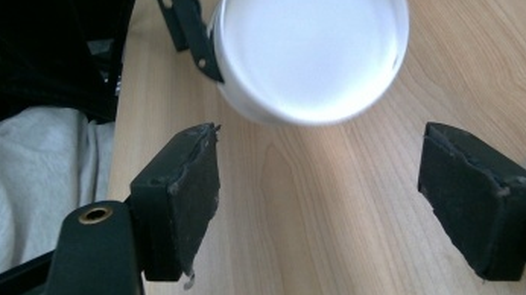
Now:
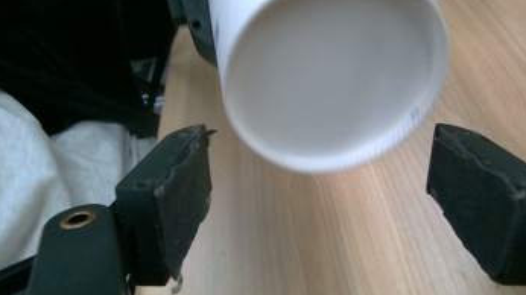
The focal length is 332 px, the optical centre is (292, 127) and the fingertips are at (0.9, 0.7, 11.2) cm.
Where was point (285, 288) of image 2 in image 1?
[258, 281]
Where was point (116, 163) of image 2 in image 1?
[67, 152]
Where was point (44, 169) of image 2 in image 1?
out of view
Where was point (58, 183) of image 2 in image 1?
out of view
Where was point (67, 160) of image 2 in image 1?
[8, 152]
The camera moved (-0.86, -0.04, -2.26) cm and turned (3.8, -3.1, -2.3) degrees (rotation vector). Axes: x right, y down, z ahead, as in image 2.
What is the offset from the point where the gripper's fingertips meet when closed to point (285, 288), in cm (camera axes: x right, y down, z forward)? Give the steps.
In image 1: (258, 281)
Lens distortion: small
Without the rotation = (258, 281) rotated by (-3.8, 3.1, 2.3) degrees = (268, 307)
Disparity in y = 307 - 288 = 19 px
Pixels from centre = 307 - 127 = 180 px
Depth = (focal length * move down - pixels from centre * move ahead) / disparity = (332 * (-0.04) - 180 * (-2.26)) / 19 = (-13.28 - (-406.8)) / 19 = 393.52 / 19 = 20.7 cm
Right of the camera = (x - centre x) * depth / focal length = (285 - 292) * 20.7 / 332 = -0.4 cm
Down from the camera = (y - centre y) * depth / focal length = (288 - 127) * 20.7 / 332 = 10.0 cm
Offset = (right, down, depth) - fingertips = (-0.4, 10.0, 20.7) - (0.9, 0.7, 11.2) = (-1.3, 9.3, 9.5) cm
Between the fingers? no
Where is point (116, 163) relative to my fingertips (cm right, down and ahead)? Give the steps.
In image 1: (67, 152)
Lens distortion: small
Without the rotation = (67, 152) rotated by (-3.8, 3.1, 2.3) degrees = (90, 165)
Disparity in x = 90 - 116 = -26 px
Pixels from centre = 90 - 292 = -202 px
Depth = (focal length * move right - pixels from centre * move ahead) / disparity = (332 * (-0.86) - (-202) * (-2.26)) / (-26) = (-285.52 - 456.52) / (-26) = -742.04 / (-26) = 28.5 cm
Right of the camera = (x - centre x) * depth / focal length = (116 - 292) * 28.5 / 332 = -15.1 cm
Down from the camera = (y - centre y) * depth / focal length = (163 - 127) * 28.5 / 332 = 3.1 cm
Offset = (right, down, depth) - fingertips = (-15.1, 3.1, 28.5) - (0.9, 0.7, 11.2) = (-16.0, 2.4, 17.3) cm
Between the fingers? no
